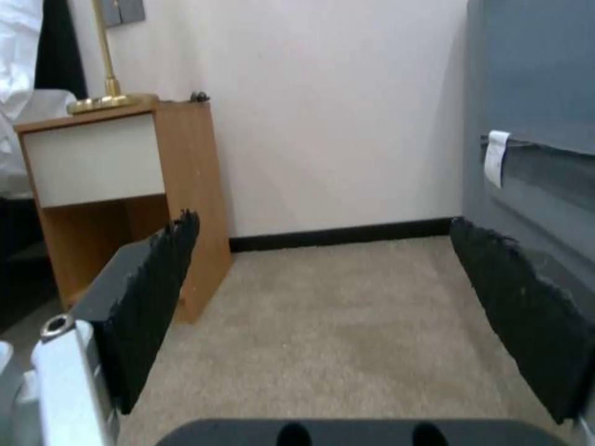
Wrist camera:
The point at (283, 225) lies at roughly 114 cm from the camera.
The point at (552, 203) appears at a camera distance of 51 cm.
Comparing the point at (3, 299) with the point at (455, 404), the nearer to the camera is the point at (455, 404).
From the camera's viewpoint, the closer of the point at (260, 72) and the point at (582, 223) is the point at (582, 223).
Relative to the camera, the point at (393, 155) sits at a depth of 104 cm.
